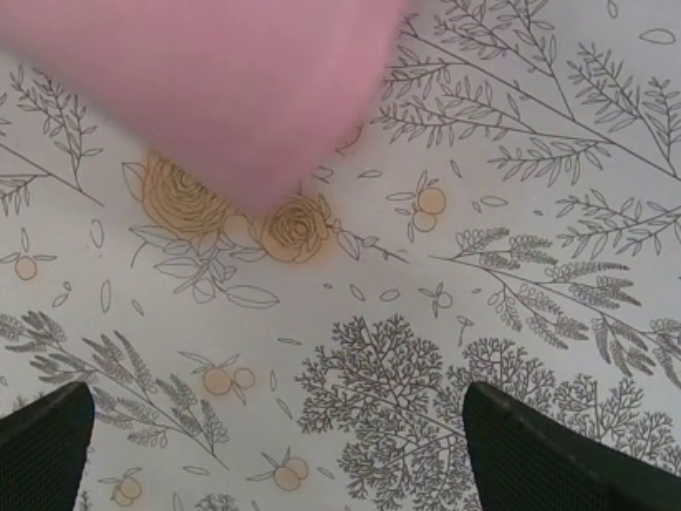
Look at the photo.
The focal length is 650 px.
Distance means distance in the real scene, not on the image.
**dist point (381, 256) to point (622, 238)?**
Around 3.4 inches.

**Work out how far point (30, 107) is from the camera's viewpoint.**
Around 9.7 inches.

**distance camera point (22, 238)**
Around 9.8 inches.

